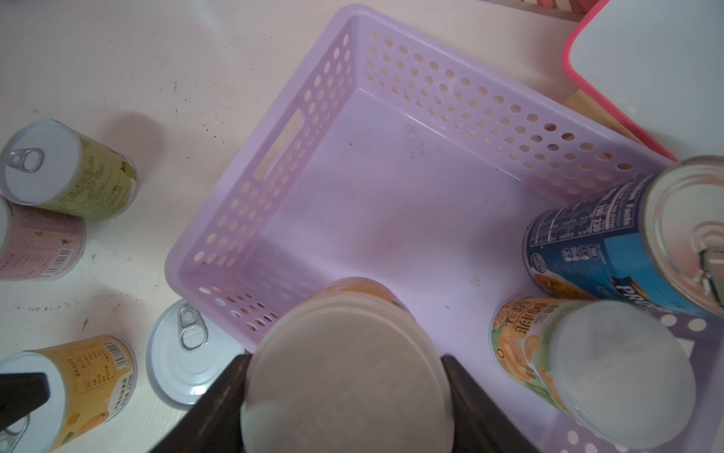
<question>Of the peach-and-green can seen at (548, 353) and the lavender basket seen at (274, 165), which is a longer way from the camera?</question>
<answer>Farther: the lavender basket</answer>
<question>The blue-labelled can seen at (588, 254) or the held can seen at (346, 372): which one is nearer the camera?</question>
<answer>The held can is closer to the camera.</answer>
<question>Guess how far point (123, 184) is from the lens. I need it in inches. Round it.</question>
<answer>Roughly 10 in from the viewpoint.</answer>
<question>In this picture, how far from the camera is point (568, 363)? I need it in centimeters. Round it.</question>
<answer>Looks like 15 cm.</answer>
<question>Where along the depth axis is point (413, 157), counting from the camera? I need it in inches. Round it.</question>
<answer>11 in.</answer>
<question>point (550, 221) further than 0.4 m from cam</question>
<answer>No</answer>
